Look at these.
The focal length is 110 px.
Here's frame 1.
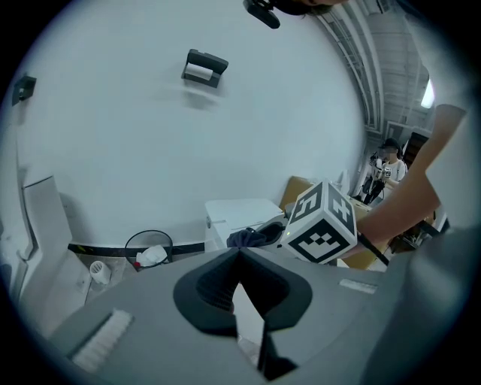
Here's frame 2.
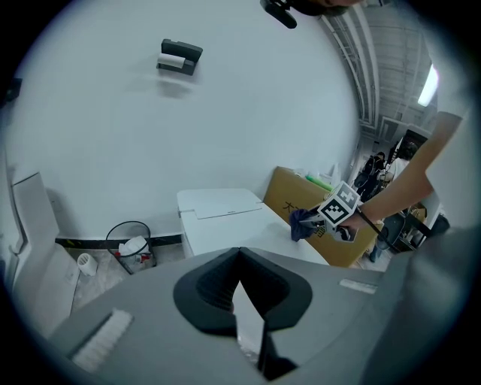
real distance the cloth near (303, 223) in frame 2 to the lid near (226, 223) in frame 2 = 26 cm
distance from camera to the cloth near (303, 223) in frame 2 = 35 cm
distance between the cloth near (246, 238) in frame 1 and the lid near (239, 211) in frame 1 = 26 cm
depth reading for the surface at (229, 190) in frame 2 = 58 cm
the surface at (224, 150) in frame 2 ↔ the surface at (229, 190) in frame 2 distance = 23 cm
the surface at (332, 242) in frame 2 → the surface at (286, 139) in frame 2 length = 78 cm
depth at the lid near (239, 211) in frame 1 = 48 cm
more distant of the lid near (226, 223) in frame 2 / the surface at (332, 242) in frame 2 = the surface at (332, 242) in frame 2
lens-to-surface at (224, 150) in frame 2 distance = 61 cm
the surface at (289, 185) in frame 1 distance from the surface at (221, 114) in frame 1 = 74 cm
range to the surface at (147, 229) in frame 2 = 55 cm
